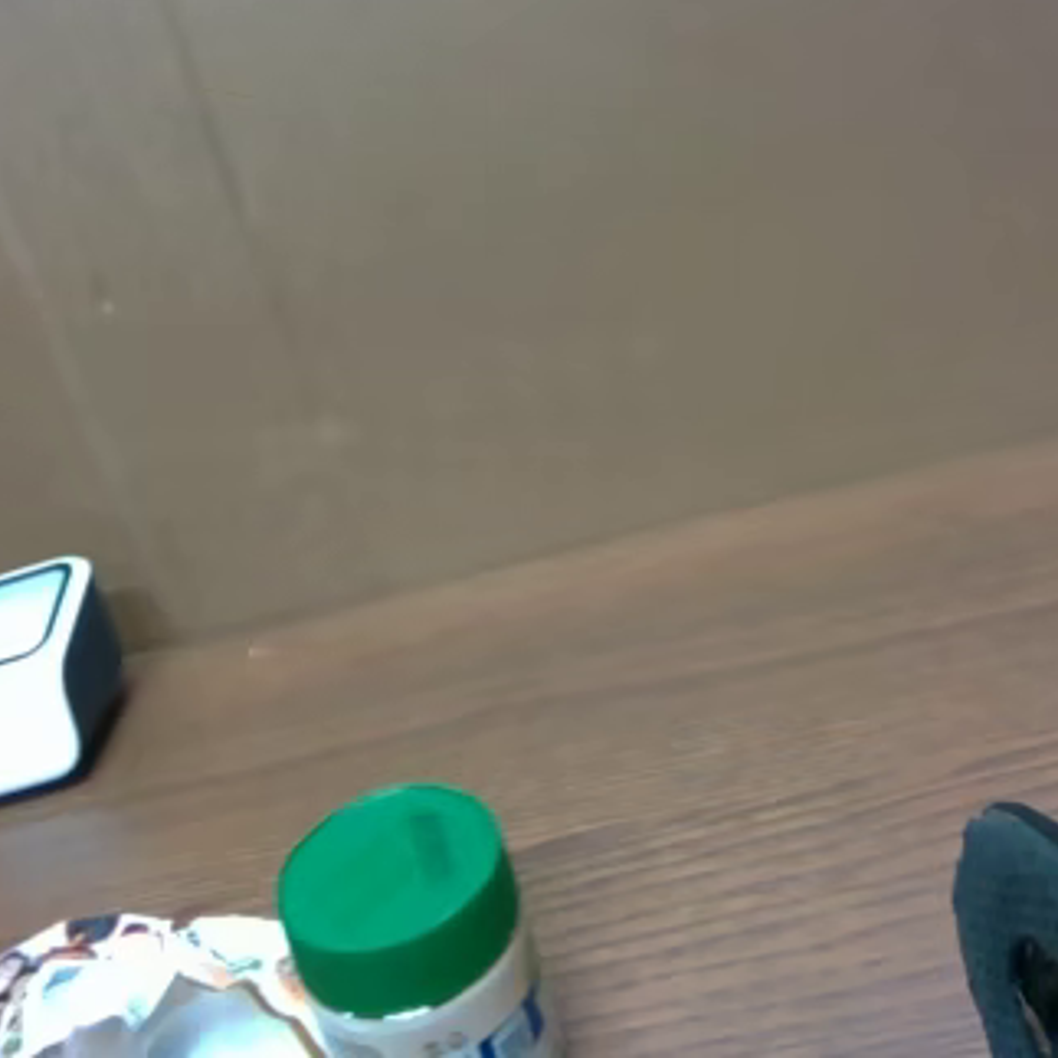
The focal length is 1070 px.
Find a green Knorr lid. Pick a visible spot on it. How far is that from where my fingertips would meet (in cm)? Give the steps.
Where the fingertips would meet: pixel (450, 854), depth: about 9.5 cm
Green Knorr lid: pixel (401, 892), depth: about 28.5 cm
Ahead = object depth - fingertip depth = 28.5 - 9.5 = 19.0 cm
Right of the fingertips: about -1.4 cm
Down from the fingertips: about 8.0 cm
Straight-line distance = sqrt(ahead^2 + right^2 + down^2) = sqrt(19.0^2 + (-1.4)^2 + 8.0^2) = 20.7 cm
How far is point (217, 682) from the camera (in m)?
0.63
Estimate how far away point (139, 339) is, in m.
0.63
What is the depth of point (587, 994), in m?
0.34
